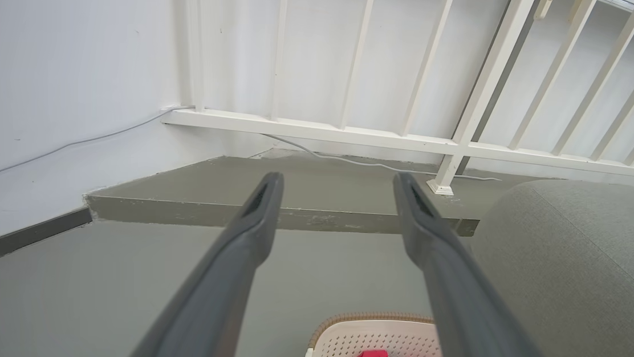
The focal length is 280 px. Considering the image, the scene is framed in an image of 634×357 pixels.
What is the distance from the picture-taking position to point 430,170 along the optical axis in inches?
41.36

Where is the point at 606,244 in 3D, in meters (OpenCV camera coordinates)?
(0.463, 0.107, 0.409)

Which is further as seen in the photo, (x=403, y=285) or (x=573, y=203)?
(x=403, y=285)

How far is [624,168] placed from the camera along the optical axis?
932 millimetres

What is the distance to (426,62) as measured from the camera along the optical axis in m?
0.70

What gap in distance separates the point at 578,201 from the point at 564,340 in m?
0.25

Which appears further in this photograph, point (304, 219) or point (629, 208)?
point (304, 219)

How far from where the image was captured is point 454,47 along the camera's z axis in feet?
3.02

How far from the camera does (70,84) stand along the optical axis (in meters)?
0.53

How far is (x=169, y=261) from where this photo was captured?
2.123 ft

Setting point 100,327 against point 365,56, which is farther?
point 365,56

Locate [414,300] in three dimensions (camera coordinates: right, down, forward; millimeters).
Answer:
(229, 287, 653)

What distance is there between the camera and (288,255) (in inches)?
28.07

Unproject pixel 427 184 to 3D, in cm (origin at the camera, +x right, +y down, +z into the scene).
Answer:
(38.6, 2.1, 96.0)

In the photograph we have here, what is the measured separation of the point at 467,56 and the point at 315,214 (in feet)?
2.55

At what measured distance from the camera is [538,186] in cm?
55.3

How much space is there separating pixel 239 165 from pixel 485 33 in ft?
3.10

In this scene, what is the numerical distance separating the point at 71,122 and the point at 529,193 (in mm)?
957

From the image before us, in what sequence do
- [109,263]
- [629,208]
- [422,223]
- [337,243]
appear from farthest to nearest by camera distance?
[337,243] > [109,263] > [629,208] > [422,223]

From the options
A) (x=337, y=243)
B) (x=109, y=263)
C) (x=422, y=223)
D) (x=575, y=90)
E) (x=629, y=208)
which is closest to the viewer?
(x=422, y=223)

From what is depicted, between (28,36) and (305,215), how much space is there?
0.66 metres

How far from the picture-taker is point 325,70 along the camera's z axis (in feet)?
3.07

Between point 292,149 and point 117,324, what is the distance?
2.254ft
